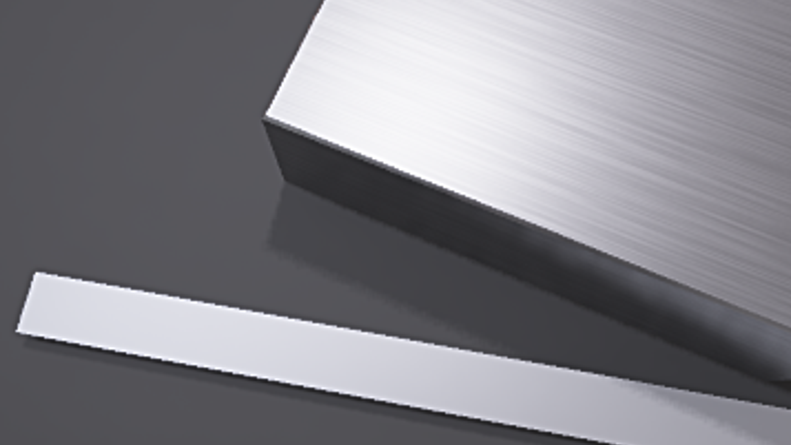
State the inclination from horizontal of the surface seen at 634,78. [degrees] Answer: 0 degrees.
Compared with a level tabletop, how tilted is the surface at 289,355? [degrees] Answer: 0 degrees.
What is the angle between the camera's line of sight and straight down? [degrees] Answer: 14 degrees.
